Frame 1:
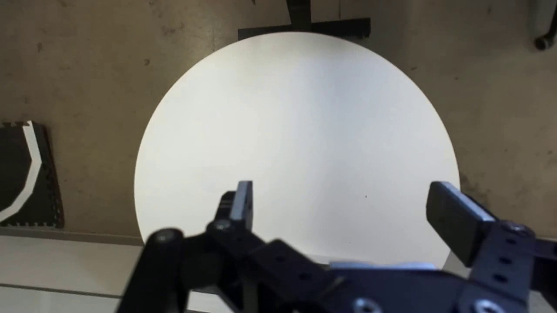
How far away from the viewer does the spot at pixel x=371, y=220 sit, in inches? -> About 33.9in
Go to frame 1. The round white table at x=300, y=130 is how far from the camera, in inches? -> About 33.4in
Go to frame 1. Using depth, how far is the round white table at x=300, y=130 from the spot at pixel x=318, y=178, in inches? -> About 5.5in
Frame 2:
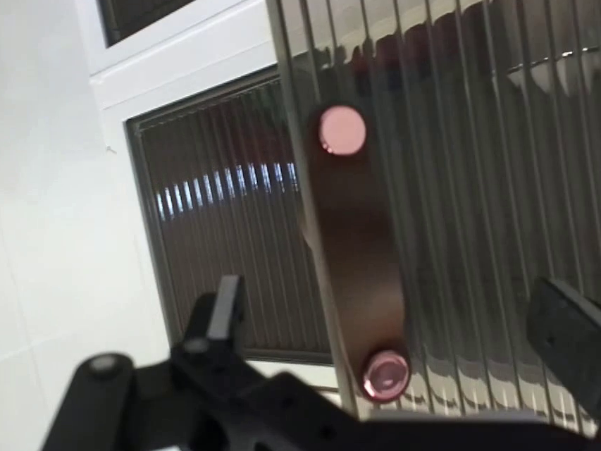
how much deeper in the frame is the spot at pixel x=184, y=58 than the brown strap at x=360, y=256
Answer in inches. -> About 2.6in
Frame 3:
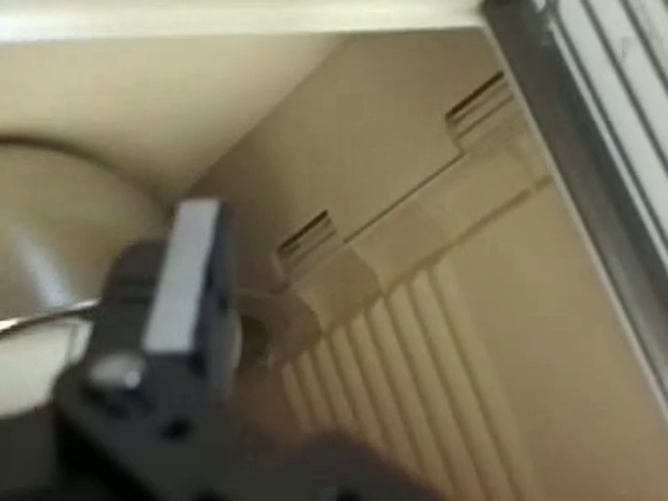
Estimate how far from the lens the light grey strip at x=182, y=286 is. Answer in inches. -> About 5.4in
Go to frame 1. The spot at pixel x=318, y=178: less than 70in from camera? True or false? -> True
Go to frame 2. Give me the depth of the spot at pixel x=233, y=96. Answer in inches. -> About 14.5in
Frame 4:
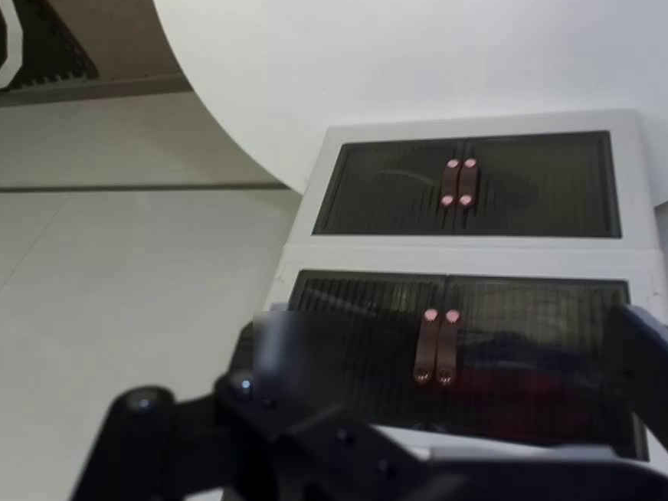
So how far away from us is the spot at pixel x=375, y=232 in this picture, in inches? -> About 29.3in
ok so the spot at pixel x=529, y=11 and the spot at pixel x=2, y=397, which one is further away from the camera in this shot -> The spot at pixel x=2, y=397
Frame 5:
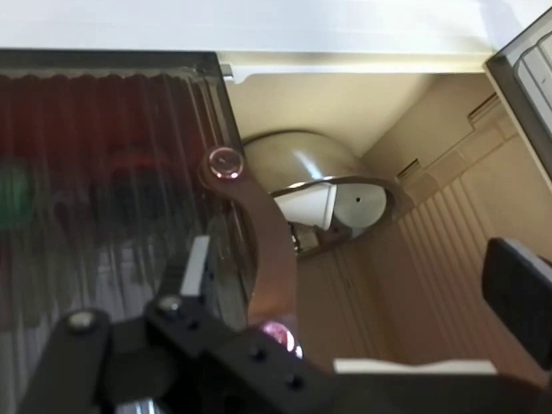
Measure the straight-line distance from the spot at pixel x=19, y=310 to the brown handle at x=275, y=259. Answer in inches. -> About 3.9in
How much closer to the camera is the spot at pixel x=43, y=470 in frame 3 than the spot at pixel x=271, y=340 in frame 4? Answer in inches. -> 0.9in
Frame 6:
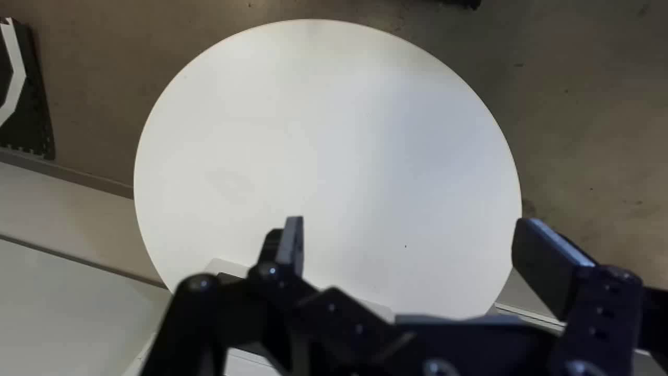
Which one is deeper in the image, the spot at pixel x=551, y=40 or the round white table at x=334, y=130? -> The spot at pixel x=551, y=40
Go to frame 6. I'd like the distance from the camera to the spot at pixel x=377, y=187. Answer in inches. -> About 32.5in
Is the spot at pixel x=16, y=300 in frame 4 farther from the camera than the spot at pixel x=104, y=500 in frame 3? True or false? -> True
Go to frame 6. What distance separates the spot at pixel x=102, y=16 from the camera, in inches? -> About 58.4in
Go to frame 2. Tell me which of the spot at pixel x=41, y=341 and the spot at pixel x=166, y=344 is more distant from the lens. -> The spot at pixel x=41, y=341
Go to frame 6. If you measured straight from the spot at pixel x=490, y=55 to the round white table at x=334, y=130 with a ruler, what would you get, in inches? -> About 33.9in
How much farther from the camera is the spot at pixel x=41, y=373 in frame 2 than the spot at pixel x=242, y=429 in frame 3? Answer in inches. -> 43.2in
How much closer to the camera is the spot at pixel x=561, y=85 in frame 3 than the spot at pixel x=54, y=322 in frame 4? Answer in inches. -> 36.4in
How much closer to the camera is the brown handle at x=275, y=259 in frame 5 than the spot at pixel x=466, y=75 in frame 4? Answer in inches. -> 23.5in
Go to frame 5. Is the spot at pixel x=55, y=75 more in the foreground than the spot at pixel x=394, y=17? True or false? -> True
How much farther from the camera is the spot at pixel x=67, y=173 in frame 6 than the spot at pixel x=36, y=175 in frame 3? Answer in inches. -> 54.2in
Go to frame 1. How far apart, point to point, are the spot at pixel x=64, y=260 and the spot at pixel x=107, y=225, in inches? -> About 11.6in
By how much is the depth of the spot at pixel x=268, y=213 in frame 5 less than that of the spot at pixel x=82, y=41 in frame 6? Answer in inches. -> 52.1in
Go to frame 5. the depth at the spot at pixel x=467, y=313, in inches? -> About 16.6in
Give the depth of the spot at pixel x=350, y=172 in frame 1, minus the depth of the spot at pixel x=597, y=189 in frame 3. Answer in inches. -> 21.6in
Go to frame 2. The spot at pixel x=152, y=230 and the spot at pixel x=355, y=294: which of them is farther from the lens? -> The spot at pixel x=152, y=230
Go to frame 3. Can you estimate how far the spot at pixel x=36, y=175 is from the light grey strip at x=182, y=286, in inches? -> About 9.0in
